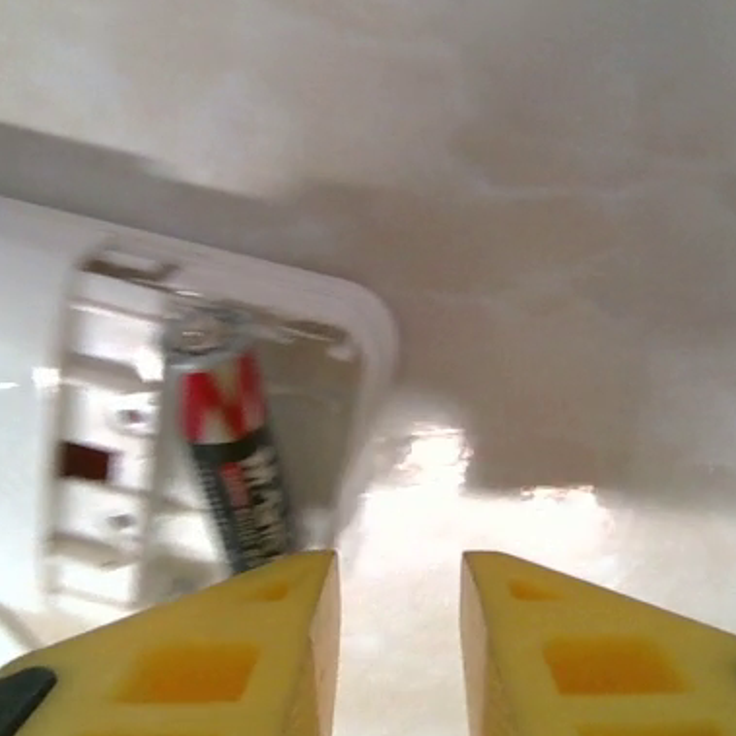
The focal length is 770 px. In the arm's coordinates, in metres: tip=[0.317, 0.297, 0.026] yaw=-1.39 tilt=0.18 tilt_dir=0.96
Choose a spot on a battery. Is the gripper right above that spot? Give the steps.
Battery: pixel (224, 457)
Going straight down, the gripper lands at: (413, 517)
Error right in the image ≈ -0.020 m
Error up in the image ≈ 0.019 m
Image right, in the arm's axes = (cos(yaw), sin(yaw)) = (cos(-1.39), sin(-1.39)) = (0.180, -0.984)
Image up, in the arm's axes = (-sin(yaw), cos(yaw)) = (0.984, 0.180)
Move = error right × image right + error up × image up = -0.020 × (0.180, -0.984) + 0.019 × (0.984, 0.180) = (0.015, 0.023) m
Target = tip + move = (0.317, 0.297) + (0.015, 0.023) = (0.332, 0.320) m
Length of the move = √(0.015² + 0.023²) = 0.027 m
Lined up (within 0.02 m)? 0.027 ≥ 0.02, so no
